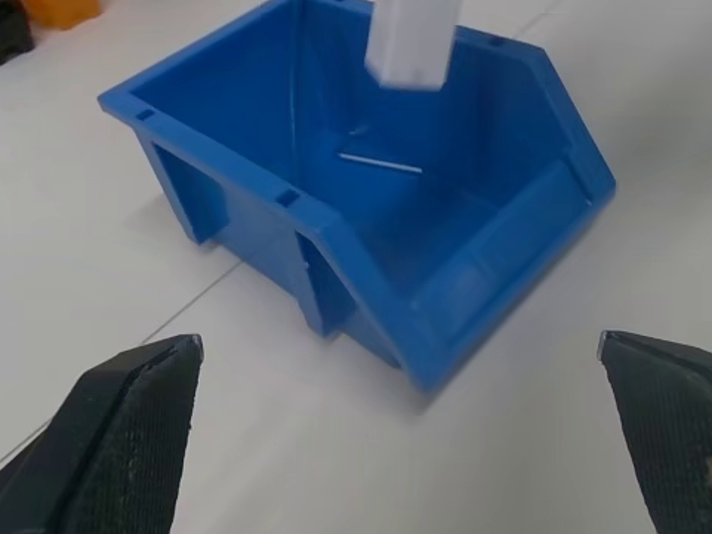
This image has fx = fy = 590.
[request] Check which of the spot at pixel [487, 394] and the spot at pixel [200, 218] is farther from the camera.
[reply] The spot at pixel [200, 218].
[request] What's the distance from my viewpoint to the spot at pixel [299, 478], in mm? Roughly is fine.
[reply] ~207 millimetres.
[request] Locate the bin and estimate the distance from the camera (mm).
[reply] [327, 231], 182 millimetres
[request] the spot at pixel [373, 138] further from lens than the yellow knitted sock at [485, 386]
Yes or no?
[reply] No yellow knitted sock in this image.
